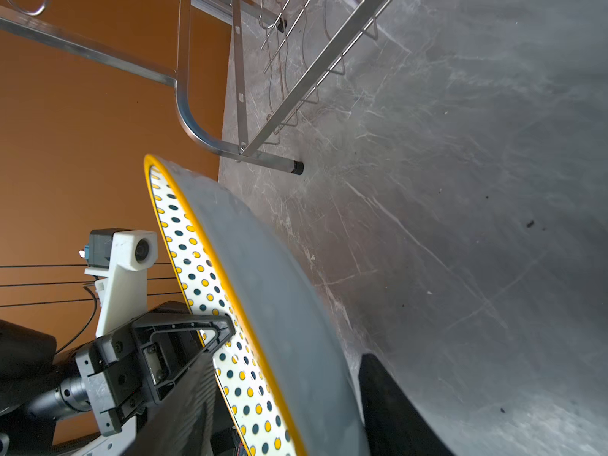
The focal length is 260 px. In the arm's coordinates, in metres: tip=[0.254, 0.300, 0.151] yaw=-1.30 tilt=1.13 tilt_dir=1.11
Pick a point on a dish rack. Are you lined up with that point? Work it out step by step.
Dish rack: pixel (14, 19)
Where the gripper would land if lowered vertically: (464, 324)
Gap right in the image ≈ -0.164 m
Gap up in the image ≈ 0.210 m
Image right, in the arm's axes = (cos(yaw), sin(yaw)) = (cos(-1.30), sin(-1.30)) = (0.267, -0.964)
Image up, in the arm's axes = (-sin(yaw), cos(yaw)) = (0.964, 0.267)
Move = gap right × image right + gap up × image up = -0.164 × (0.267, -0.964) + 0.210 × (0.964, 0.267) = (0.159, 0.214) m
Goal = tip + move = (0.254, 0.300) + (0.159, 0.214) = (0.413, 0.514) m
Length of the move = √(0.159² + 0.214²) = 0.267 m
Lined up (within 0.02 m)? 0.267 ≥ 0.02, so no
